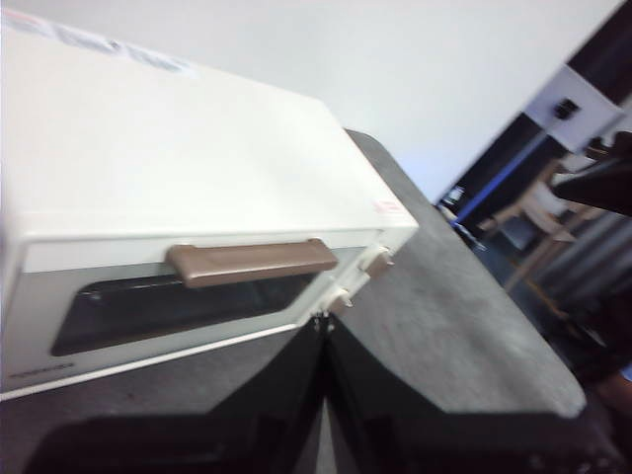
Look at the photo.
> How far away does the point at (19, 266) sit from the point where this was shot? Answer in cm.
approximately 22.1cm
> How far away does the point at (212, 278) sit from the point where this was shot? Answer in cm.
approximately 27.2cm
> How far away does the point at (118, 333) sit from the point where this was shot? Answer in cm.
approximately 32.7cm
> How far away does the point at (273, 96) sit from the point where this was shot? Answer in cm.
approximately 48.1cm
